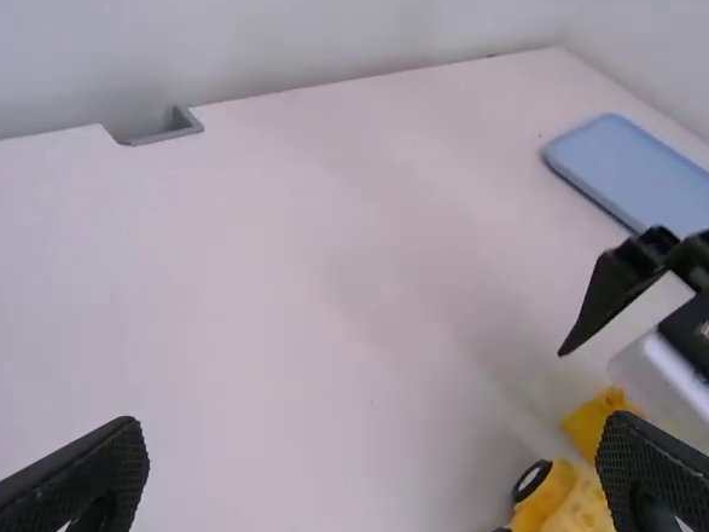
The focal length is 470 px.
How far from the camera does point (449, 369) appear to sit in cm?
29.2

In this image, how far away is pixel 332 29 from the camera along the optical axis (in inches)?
18.38

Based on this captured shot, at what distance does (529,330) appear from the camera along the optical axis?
0.34 metres

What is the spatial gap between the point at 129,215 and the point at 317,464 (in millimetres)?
187

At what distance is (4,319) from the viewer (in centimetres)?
23.0

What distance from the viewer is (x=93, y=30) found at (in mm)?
320

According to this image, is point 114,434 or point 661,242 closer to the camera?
point 114,434

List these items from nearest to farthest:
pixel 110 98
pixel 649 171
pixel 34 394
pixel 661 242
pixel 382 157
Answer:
pixel 34 394 < pixel 661 242 < pixel 110 98 < pixel 382 157 < pixel 649 171

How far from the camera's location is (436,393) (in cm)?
27.8

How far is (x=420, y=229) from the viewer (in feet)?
1.23

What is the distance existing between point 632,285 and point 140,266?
26.2cm

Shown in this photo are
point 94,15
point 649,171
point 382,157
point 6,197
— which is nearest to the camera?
point 6,197

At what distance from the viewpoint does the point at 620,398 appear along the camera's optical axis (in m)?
0.28

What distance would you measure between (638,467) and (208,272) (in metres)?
0.25

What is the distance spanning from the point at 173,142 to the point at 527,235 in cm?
30.2

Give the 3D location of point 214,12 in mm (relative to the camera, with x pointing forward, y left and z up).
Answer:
(371, 109, 197)

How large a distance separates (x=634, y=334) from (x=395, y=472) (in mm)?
252

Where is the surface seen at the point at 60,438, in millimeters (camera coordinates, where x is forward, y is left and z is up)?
(204, 126, -74)

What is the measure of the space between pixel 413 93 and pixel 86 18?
1.072ft

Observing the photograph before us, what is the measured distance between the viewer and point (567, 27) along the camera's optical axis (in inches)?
33.32

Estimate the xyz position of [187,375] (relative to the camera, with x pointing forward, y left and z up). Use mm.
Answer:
(239, 84, -55)

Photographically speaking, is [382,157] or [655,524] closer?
[655,524]

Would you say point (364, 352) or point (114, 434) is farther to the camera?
point (364, 352)
